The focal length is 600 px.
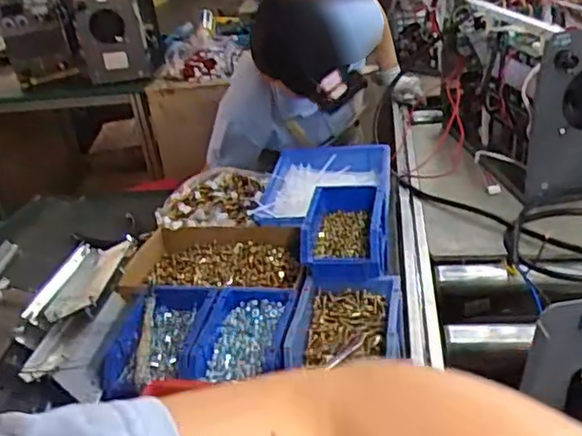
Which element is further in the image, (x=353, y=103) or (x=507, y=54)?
(x=353, y=103)

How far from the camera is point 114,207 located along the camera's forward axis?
117.5 cm

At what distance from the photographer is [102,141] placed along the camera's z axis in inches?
100.95

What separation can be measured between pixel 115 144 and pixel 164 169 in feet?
1.06

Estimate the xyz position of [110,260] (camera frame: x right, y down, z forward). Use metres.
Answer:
(-0.245, 0.058, 0.817)

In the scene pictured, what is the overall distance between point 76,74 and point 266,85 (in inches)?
48.69

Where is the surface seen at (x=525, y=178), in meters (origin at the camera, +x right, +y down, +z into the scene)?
(0.419, -0.071, 1.080)

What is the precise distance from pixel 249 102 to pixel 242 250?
0.58m

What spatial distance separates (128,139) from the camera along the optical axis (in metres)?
2.46

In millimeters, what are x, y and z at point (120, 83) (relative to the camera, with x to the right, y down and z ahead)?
(-596, -472, 2115)

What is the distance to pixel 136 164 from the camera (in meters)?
2.47

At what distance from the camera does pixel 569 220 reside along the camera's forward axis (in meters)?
1.00

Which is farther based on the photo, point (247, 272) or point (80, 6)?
point (80, 6)

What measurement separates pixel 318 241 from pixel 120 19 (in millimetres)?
1543

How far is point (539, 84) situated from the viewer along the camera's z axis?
989 mm

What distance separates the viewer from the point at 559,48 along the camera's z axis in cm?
93.1

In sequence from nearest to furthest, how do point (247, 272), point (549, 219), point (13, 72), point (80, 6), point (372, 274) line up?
point (372, 274), point (247, 272), point (549, 219), point (80, 6), point (13, 72)

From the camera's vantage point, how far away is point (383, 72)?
172.9cm

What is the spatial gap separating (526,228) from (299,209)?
369 mm

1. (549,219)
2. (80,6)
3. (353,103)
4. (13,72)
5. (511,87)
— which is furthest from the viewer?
(13,72)

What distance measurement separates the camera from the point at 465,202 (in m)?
1.09

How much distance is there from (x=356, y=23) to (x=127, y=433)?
4.460 ft

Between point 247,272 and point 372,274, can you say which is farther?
point 247,272
